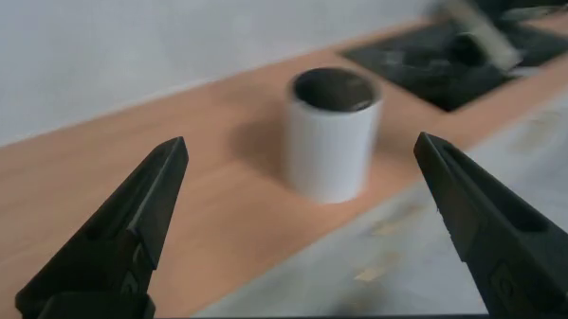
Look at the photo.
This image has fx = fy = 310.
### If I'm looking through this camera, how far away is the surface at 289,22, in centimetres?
93.6 centimetres

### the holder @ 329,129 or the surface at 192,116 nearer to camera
The holder @ 329,129

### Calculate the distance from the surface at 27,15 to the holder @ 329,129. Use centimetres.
62.5 centimetres

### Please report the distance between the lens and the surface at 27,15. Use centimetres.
57.6 centimetres

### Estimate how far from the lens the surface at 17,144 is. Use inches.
26.1 inches

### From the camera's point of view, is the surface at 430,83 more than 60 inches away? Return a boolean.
False

